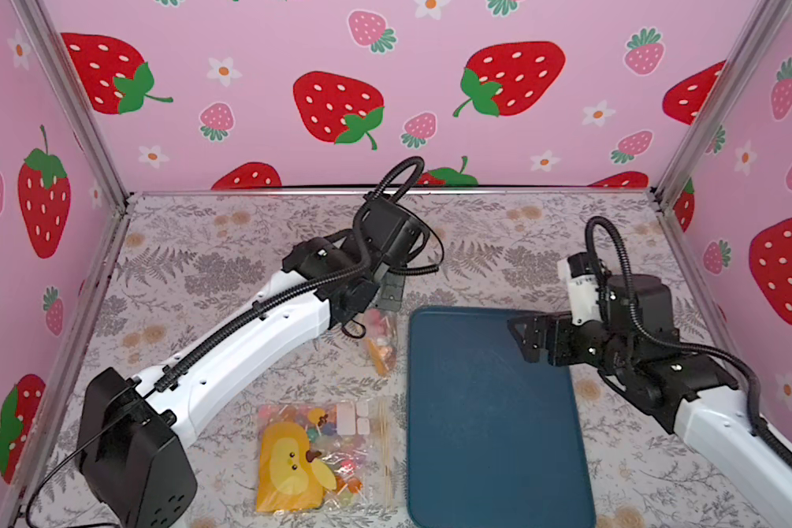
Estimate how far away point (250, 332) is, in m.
0.51
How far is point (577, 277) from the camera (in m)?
0.75
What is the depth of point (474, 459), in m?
0.88
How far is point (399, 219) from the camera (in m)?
0.61
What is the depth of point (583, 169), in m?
1.26
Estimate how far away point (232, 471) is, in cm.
87.3
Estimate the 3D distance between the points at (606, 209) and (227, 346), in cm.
97.9
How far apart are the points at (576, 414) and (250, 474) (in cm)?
51.9
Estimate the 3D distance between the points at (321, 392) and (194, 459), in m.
0.22
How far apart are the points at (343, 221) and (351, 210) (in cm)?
3.7
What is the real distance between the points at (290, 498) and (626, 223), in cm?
85.7
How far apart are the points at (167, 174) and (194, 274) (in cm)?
25.5
